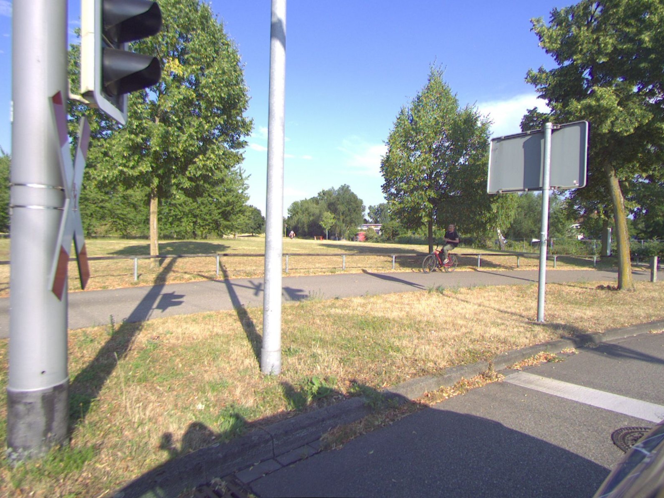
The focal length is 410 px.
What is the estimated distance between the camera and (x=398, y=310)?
26.1ft

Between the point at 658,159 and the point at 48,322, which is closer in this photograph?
the point at 48,322

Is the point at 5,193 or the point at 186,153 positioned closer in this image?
the point at 186,153

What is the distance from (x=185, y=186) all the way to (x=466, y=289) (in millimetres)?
8906

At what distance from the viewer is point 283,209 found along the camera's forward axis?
4275mm

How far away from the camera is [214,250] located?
71.3ft

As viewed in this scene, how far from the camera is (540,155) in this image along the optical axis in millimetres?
7810

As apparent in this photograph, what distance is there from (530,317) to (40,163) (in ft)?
137

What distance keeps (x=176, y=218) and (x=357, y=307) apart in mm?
32939

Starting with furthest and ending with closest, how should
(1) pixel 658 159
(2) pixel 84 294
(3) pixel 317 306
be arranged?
(1) pixel 658 159 > (2) pixel 84 294 > (3) pixel 317 306

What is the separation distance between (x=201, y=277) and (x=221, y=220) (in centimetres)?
2973

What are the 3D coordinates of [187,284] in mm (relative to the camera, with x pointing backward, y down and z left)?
(-10883, 911, 3869)

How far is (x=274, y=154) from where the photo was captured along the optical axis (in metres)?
4.16

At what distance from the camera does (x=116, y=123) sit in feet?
9.82

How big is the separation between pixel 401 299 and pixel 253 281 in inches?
171

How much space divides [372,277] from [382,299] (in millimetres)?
4173

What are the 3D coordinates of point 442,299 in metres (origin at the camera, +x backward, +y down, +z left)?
(-9.66, 1.13, -2.54)

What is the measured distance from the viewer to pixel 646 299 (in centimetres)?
1047

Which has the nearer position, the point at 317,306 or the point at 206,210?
the point at 317,306

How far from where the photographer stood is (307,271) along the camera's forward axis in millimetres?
13928

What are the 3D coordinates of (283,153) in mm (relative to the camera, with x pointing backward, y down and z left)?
(-4202, -942, 503)

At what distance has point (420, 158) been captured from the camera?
16.7 meters

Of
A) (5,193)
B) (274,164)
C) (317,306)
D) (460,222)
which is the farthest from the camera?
(5,193)
